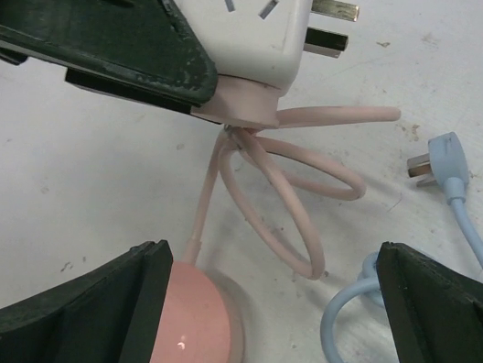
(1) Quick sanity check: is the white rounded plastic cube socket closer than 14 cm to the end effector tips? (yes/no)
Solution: Yes.
